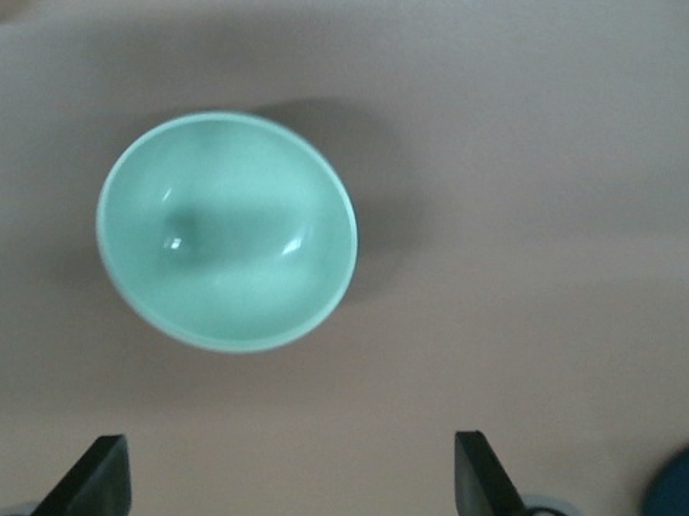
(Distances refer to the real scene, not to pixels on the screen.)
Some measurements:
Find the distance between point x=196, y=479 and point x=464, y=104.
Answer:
13.6 inches
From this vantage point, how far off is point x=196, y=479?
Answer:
17.2 inches
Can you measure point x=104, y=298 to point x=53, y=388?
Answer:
3.6 inches
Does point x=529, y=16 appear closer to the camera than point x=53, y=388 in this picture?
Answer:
yes
